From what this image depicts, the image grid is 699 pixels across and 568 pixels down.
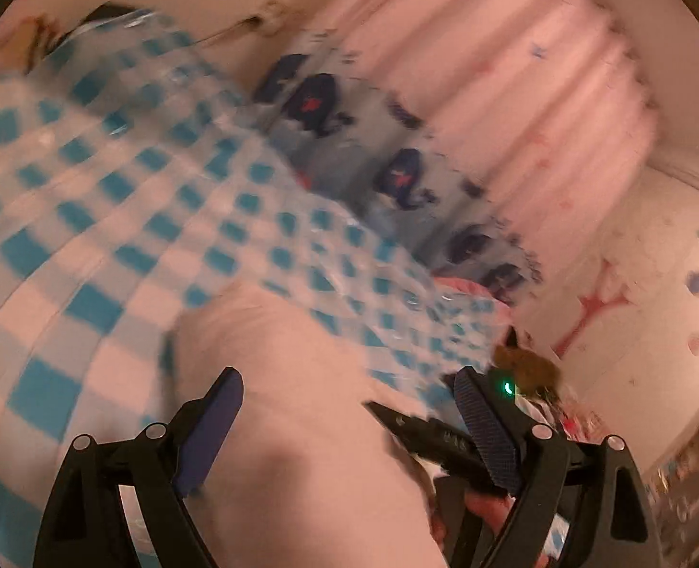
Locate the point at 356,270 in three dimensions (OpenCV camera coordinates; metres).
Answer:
(0.018, -0.036, 0.769)

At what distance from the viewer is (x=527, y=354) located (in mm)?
1216

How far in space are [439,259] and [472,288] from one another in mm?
267

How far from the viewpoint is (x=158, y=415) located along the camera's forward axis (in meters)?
0.203

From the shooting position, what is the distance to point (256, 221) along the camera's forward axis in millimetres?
608

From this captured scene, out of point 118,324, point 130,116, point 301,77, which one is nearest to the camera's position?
point 118,324

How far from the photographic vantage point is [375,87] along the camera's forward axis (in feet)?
2.731

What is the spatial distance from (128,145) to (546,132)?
1.417 metres

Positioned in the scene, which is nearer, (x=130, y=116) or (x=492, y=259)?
(x=130, y=116)

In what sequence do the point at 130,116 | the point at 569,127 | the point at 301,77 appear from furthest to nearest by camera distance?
the point at 569,127 → the point at 301,77 → the point at 130,116

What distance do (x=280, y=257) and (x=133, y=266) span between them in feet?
1.048

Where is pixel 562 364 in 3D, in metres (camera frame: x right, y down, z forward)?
(1.170, 0.431, 1.280)

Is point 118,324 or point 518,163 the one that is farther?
point 518,163

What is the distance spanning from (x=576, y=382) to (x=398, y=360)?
1.272 metres

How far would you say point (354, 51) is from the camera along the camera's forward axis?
2.461 feet

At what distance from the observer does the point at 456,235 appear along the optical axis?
1.173 m

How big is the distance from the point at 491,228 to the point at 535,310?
0.714 metres

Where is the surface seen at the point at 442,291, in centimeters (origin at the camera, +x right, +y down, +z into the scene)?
(36.1, 2.7, 112.3)

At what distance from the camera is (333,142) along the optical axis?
0.919 meters

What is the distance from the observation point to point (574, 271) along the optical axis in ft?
4.664

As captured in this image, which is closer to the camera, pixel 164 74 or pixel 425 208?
pixel 164 74

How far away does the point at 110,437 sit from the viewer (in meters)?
0.153

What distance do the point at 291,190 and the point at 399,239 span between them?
1.811 ft
